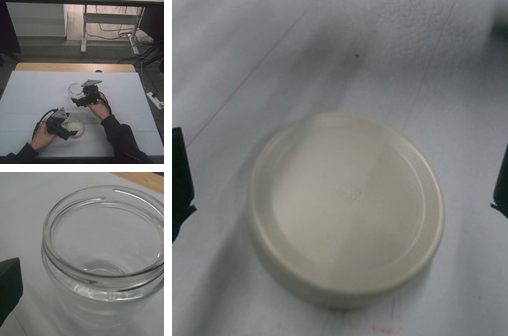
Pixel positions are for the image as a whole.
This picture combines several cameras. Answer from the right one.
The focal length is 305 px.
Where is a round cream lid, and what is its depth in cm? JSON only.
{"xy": [346, 206], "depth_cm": 12.2}
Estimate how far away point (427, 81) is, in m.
0.195
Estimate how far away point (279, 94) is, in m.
0.171
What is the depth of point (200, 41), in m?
0.183
